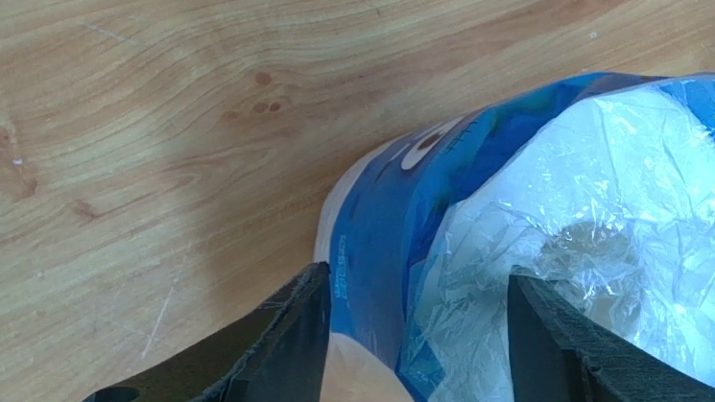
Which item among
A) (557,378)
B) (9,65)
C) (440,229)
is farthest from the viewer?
(9,65)

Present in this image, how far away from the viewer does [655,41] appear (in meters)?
0.275

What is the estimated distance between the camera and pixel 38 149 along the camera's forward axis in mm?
224

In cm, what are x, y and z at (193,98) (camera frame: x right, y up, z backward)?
(-5.9, 3.7, -23.4)

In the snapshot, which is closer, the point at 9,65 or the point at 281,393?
the point at 281,393

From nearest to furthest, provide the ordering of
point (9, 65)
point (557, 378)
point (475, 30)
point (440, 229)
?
point (557, 378)
point (440, 229)
point (9, 65)
point (475, 30)

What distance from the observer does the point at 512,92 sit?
0.854 ft

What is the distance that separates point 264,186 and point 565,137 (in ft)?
0.442

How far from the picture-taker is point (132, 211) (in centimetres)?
23.0

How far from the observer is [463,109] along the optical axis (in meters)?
0.256

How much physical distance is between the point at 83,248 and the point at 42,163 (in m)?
0.032

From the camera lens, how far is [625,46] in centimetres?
27.2

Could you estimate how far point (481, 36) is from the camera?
0.844ft

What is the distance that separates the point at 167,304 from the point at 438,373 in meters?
0.132

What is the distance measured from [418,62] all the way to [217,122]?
82mm

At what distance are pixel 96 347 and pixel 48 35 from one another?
0.110 metres

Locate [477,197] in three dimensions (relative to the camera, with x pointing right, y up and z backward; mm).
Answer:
(25, 1, -129)

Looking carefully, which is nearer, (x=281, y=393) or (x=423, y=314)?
(x=281, y=393)

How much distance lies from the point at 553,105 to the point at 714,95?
39mm

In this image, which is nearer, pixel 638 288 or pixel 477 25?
pixel 638 288

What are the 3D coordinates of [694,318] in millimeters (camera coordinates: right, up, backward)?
(81, -28, -142)

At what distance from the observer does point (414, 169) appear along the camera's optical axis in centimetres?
15.0

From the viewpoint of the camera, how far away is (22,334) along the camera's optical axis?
22.3 cm
